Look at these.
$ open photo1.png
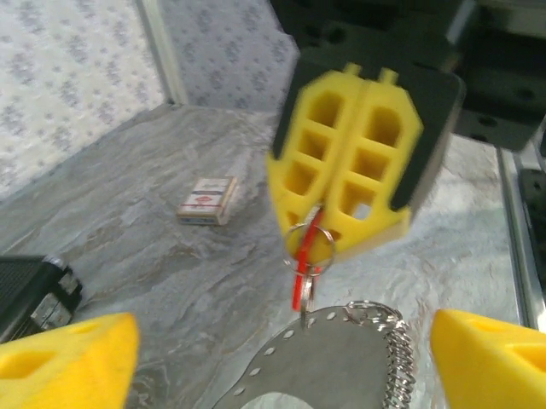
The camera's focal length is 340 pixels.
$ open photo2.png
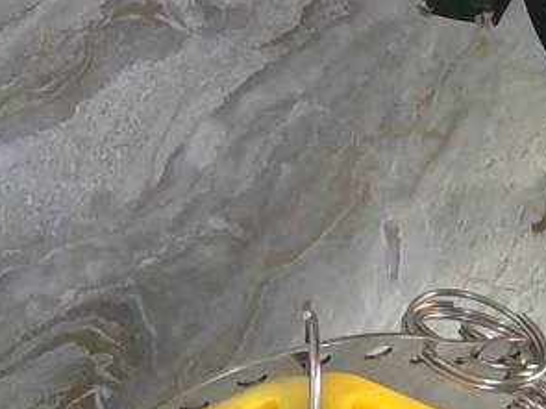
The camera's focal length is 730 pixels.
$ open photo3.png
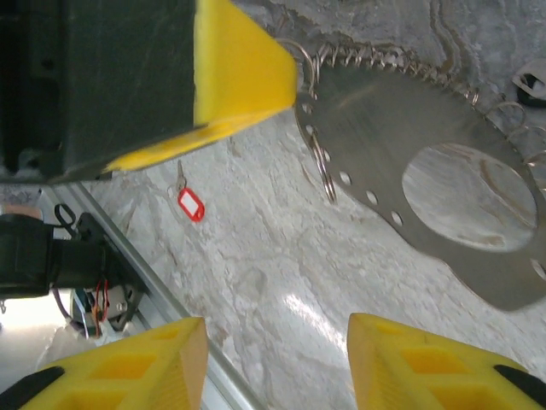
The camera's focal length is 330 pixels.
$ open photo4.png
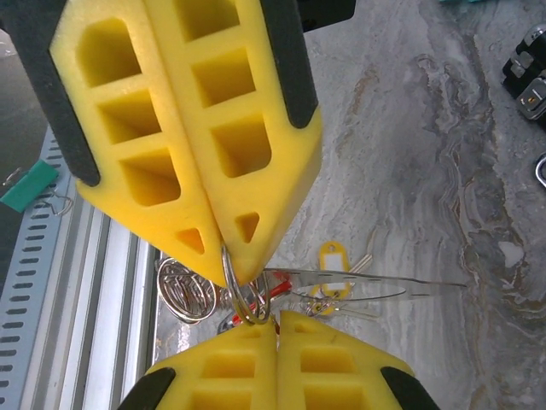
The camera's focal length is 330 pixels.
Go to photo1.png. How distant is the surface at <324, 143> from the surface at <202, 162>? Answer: 48 centimetres
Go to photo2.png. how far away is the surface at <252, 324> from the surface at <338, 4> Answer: 15 centimetres
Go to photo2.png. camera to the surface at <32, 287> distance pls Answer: 30 centimetres
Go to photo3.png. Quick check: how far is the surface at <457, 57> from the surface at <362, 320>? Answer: 22 centimetres
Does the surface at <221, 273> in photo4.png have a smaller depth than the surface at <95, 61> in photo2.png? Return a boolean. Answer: true
